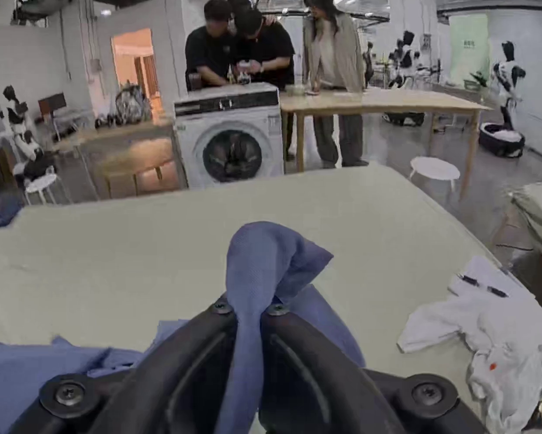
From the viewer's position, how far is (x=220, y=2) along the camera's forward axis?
1192mm

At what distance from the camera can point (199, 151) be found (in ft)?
4.18

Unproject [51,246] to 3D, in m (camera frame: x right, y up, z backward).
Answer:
(-0.625, -0.108, -0.526)

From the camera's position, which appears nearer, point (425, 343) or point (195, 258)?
point (425, 343)

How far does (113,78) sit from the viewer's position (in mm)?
4697

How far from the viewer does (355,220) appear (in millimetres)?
589

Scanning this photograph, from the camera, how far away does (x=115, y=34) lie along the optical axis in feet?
13.48

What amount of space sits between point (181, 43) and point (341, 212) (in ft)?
19.88

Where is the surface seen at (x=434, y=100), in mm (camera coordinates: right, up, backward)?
(1115, 726, -1304)

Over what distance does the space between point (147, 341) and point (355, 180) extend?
706mm

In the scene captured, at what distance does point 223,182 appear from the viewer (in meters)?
1.40

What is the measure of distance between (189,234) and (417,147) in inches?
123.79

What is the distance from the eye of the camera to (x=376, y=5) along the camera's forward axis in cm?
493.7

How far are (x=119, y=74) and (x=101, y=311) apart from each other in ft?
21.97

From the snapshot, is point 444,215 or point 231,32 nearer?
point 444,215

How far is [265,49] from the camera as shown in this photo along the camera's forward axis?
1471mm

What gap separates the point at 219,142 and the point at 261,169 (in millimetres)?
281

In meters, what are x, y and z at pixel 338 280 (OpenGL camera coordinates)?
(0.125, -0.119, -0.445)

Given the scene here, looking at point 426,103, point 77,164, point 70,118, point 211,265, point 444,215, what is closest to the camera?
point 211,265

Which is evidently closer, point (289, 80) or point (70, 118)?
point (289, 80)

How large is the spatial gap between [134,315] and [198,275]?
0.488 feet

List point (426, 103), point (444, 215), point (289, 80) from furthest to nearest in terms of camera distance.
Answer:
point (289, 80) → point (426, 103) → point (444, 215)

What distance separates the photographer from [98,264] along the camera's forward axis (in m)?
0.49
